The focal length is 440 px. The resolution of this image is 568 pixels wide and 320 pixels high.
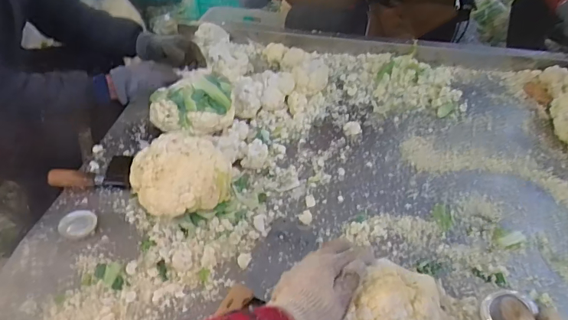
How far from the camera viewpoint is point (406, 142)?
101.7 centimetres

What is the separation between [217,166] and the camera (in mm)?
771

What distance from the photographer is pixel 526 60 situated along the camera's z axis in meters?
1.210

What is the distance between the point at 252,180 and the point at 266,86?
29.9 cm

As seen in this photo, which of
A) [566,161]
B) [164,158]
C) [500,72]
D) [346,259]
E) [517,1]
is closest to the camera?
[346,259]

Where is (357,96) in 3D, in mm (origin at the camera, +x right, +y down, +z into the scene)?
(198, -172, 1171)

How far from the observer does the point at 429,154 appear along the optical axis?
0.984 meters

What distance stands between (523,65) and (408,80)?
0.323 metres

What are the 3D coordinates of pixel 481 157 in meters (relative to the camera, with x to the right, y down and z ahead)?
(0.444, -0.006, 0.979)

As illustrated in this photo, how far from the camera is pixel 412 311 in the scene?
1.741 feet

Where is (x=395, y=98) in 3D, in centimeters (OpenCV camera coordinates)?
(29.6, -16.4, 116.0)

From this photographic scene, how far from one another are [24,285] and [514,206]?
35.07 inches

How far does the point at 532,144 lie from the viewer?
3.432 ft

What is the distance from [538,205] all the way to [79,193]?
2.980 feet

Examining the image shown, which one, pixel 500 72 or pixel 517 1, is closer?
pixel 500 72

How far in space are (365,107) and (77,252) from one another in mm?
743

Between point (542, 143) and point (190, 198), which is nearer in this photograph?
point (190, 198)

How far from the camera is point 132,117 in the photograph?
103.4 centimetres

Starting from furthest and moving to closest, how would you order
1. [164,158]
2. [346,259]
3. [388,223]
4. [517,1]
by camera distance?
[517,1] > [388,223] > [164,158] > [346,259]

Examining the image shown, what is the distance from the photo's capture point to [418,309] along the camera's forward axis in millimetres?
535

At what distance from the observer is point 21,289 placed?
693 mm

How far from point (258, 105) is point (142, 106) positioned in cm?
27.3

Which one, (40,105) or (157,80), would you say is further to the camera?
(157,80)
